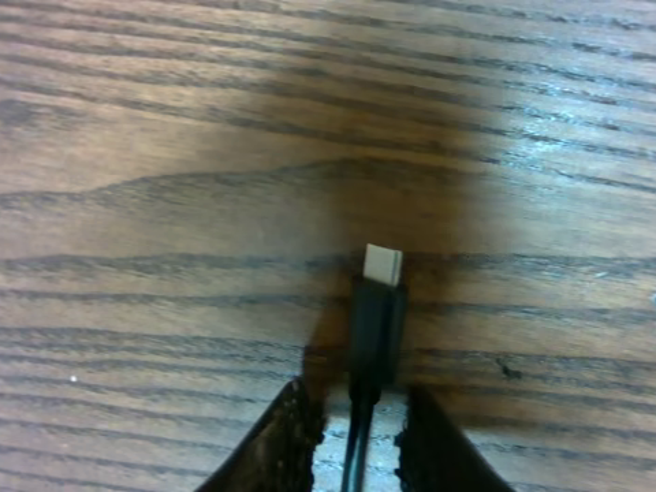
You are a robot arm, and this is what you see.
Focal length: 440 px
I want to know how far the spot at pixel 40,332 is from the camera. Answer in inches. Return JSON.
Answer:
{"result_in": 5}
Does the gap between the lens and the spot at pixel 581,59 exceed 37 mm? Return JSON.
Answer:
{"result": true}
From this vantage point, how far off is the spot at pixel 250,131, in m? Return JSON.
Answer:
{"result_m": 0.09}
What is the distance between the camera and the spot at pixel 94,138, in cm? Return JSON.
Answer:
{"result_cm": 10}
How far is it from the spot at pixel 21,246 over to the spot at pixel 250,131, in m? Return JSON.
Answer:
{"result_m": 0.06}
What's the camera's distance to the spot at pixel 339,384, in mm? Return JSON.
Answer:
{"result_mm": 99}
